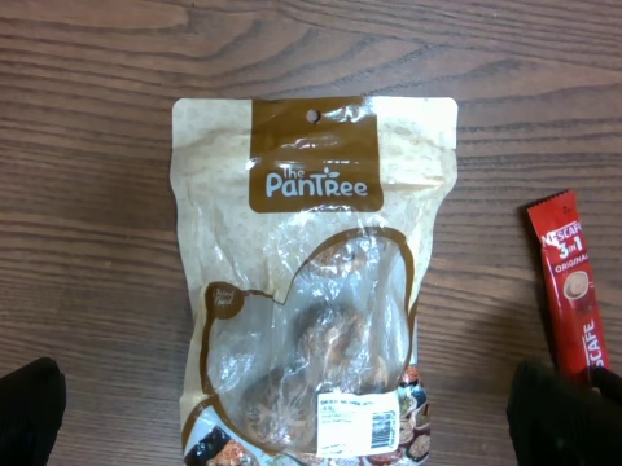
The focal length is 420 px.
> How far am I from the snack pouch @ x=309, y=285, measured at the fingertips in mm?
132
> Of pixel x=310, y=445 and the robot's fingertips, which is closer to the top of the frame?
the robot's fingertips
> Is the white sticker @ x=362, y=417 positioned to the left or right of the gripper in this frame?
right
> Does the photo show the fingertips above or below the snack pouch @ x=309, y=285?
below
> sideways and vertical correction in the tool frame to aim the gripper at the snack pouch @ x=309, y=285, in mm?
17 right and 52 down
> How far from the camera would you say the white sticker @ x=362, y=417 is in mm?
235
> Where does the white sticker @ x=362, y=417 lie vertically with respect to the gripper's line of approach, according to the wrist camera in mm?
124 down
